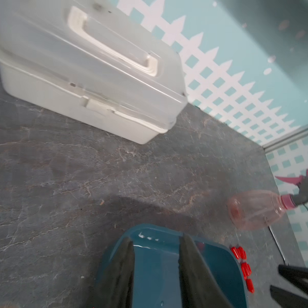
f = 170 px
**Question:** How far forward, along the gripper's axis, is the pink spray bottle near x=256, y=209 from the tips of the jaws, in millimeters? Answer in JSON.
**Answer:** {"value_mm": 234}

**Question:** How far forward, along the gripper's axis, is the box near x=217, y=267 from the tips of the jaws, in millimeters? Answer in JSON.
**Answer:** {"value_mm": 125}

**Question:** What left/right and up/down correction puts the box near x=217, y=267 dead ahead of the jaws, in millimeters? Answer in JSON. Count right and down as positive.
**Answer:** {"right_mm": 117, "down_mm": 231}

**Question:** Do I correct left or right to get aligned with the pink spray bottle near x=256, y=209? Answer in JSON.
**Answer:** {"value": "right"}

